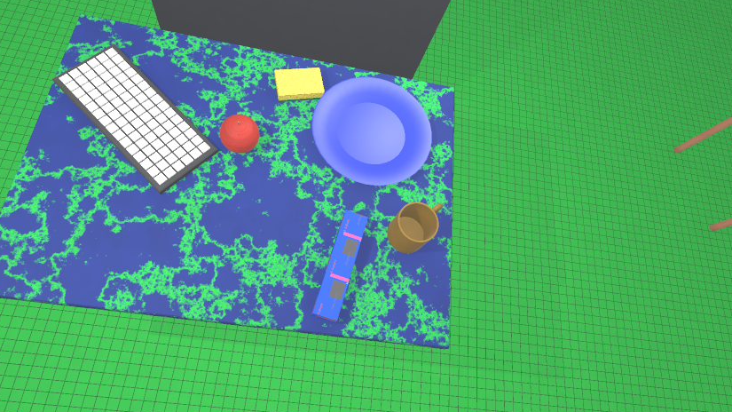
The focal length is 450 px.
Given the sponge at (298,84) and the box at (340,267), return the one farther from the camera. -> the sponge
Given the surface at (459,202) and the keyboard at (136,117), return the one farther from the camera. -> the surface at (459,202)
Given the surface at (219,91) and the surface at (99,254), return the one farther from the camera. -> the surface at (219,91)
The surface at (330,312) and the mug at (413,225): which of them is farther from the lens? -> the mug at (413,225)
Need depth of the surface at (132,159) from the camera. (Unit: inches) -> 31.5 inches
